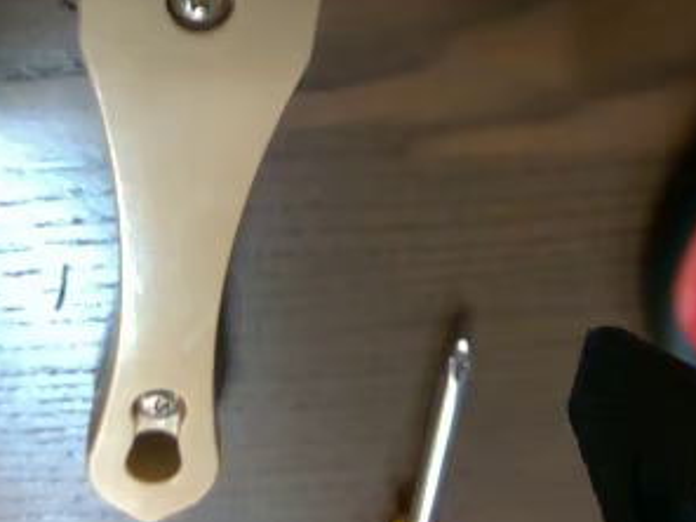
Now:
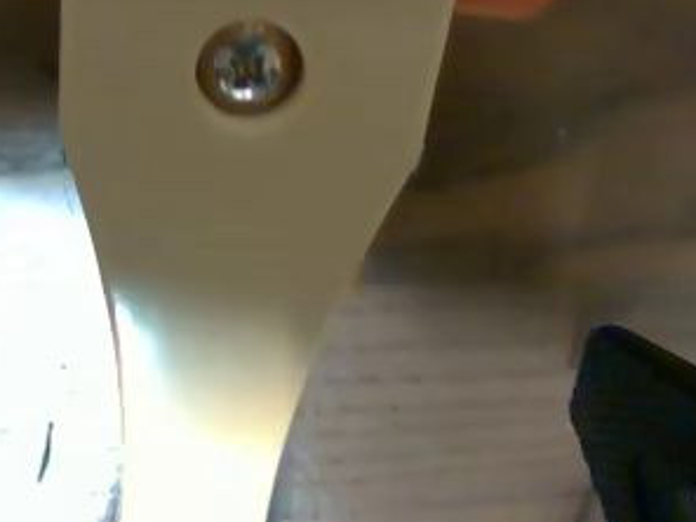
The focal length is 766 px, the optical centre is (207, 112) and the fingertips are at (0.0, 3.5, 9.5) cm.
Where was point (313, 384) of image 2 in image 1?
[252, 227]
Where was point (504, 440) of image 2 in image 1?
[391, 279]
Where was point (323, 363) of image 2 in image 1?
[258, 215]
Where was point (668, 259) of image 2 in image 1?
[502, 141]
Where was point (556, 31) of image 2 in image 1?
out of view
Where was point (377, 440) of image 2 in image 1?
[300, 277]
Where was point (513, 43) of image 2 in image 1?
out of view
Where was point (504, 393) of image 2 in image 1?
[390, 242]
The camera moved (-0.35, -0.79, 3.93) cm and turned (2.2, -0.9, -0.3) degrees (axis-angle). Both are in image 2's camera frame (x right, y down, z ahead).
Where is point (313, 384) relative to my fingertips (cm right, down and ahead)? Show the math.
Same point in image 1: (252, 227)
Lens distortion: small
With the camera's turn undone = (252, 227) rotated by (-2.2, 0.9, 0.3) degrees = (264, 258)
Shift in y = 258 − 384 = -126 px
Pixels from centre = 258 − 112 = 146 px
Depth = (focal length × move down − pixels from centre × move ahead) ÷ shift = (766 × (-0.79) − 146 × 3.93) ÷ (-126) = (-605.14 − 573.78) ÷ (-126) = -1178.92 ÷ (-126) = 9.4 cm
Right of the camera = (x − centre x) × depth ÷ focal length = (313 − 207) × 9.4 ÷ 766 = 1.3 cm
Down from the camera = (y − centre y) × depth ÷ focal length = (384 − 112) × 9.4 ÷ 766 = 3.3 cm
Offset = (right, down, depth) − fingertips = (1.3, 3.3, 9.4) − (0.0, 3.5, 9.5) = (1.3, -0.2, -0.1) cm
Between the fingers? yes
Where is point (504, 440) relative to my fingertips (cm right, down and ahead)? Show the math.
Same point in image 1: (391, 279)
Lens distortion: small
With the camera's turn undone = (391, 279) rotated by (-2.2, 0.9, 0.3) degrees = (405, 312)
Shift in y = 312 − 440 = -128 px
Pixels from centre = 312 − 112 = 200 px
Depth = (focal length × move down − pixels from centre × move ahead) ÷ shift = (766 × (-0.79) − 200 × 3.93) ÷ (-128) = (-605.14 − 786) ÷ (-128) = -1391.14 ÷ (-128) = 10.9 cm
Right of the camera = (x − centre x) × depth ÷ focal length = (504 − 207) × 10.9 ÷ 766 = 4.2 cm
Down from the camera = (y − centre y) × depth ÷ focal length = (440 − 112) × 10.9 ÷ 766 = 4.7 cm
Offset = (right, down, depth) − fingertips = (4.2, 4.7, 10.9) − (0.0, 3.5, 9.5) = (4.2, 1.2, 1.4) cm
Between the fingers? maybe
